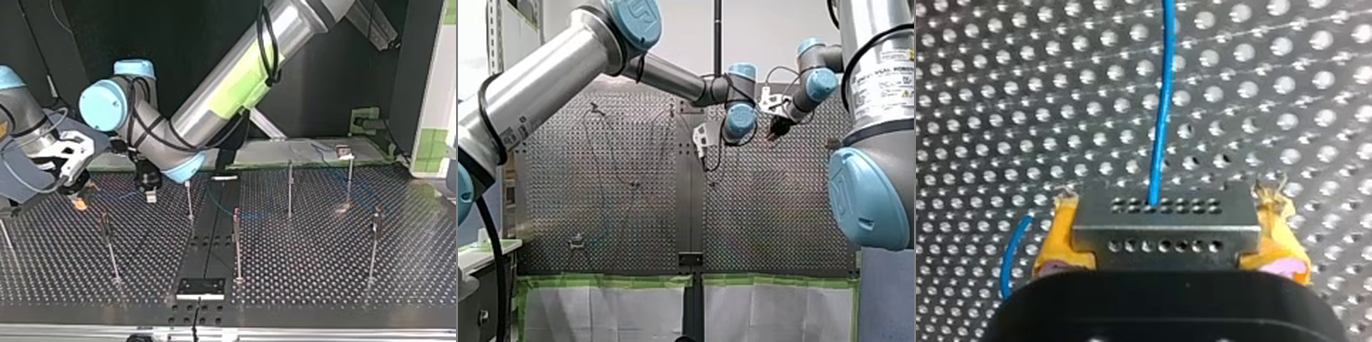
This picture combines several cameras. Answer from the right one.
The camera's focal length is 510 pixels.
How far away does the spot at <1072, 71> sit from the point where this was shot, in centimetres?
The depth is 32.9 centimetres.
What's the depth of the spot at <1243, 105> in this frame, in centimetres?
It's about 29.0 centimetres away.
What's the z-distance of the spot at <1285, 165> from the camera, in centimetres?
Looks like 29.1 centimetres.
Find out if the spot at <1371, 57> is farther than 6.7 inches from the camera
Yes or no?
Yes.
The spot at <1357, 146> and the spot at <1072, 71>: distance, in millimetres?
Approximately 177 millimetres.
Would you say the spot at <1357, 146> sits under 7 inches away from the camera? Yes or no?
No.
